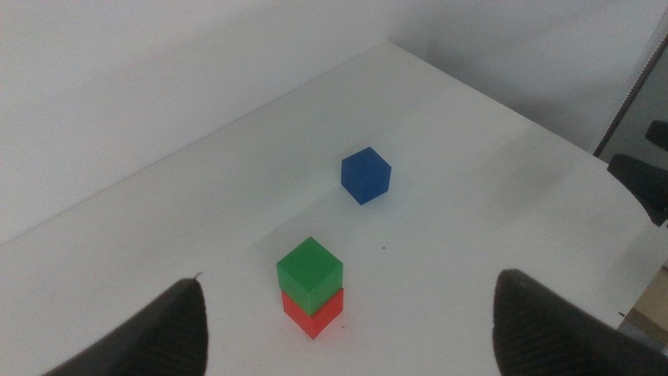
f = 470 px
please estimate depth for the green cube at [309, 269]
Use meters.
0.477 m
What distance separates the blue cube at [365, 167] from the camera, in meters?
0.662 m
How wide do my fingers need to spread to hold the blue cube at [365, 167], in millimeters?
74 mm
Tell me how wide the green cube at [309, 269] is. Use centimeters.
6.5 cm
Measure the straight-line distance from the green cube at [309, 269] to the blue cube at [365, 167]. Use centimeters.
22.6 cm
